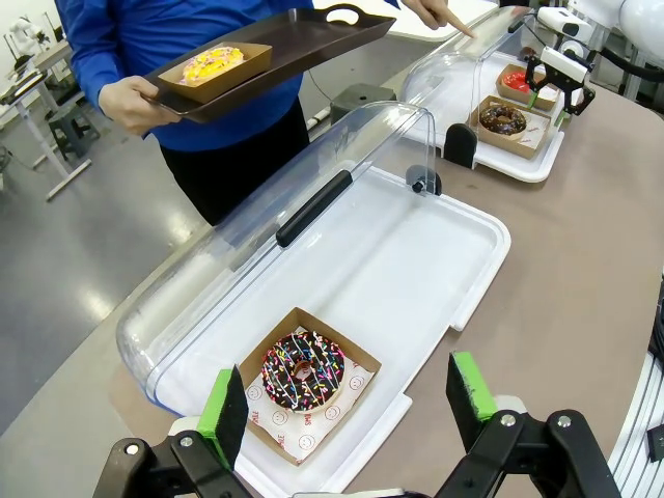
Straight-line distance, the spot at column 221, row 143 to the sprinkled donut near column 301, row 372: 21.3 inches.
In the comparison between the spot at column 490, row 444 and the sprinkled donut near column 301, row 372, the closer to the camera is the spot at column 490, row 444.
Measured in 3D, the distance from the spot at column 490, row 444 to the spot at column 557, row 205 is 22.2 inches.
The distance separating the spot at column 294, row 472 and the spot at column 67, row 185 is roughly 121.2 inches.
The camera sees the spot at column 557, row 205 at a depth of 20.6 inches.
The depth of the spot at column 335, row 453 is 14.4 inches.
